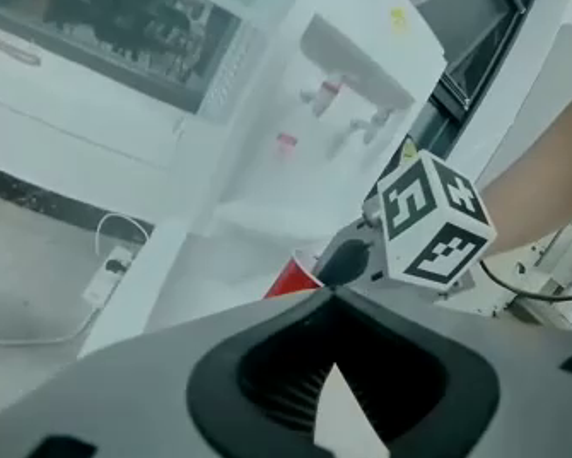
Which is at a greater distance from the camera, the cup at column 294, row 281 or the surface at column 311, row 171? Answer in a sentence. The surface at column 311, row 171 is the more distant one.
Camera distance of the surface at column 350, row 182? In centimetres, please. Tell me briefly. Looks like 45.5 centimetres.
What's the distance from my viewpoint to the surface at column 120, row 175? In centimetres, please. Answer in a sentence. Its depth is about 65.0 centimetres.
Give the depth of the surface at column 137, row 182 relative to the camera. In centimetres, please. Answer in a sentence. I'd estimate 67.0 centimetres.
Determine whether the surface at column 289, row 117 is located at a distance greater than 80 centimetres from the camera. No.
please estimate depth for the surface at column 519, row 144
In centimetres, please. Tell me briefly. Around 94.8 centimetres.
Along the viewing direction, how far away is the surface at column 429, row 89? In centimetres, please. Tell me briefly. About 36.1 centimetres from the camera.
